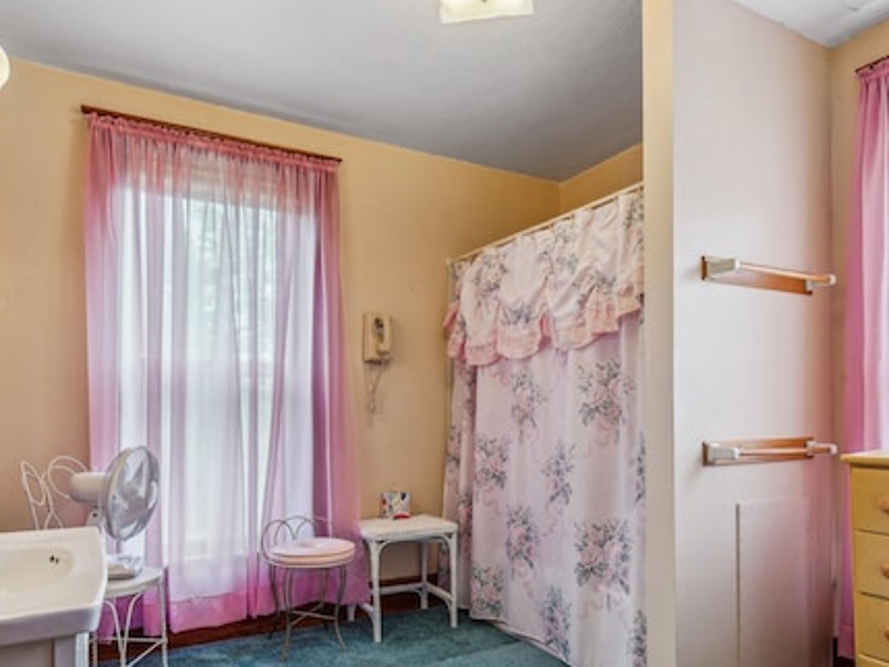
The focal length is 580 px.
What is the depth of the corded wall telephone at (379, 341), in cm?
320.5
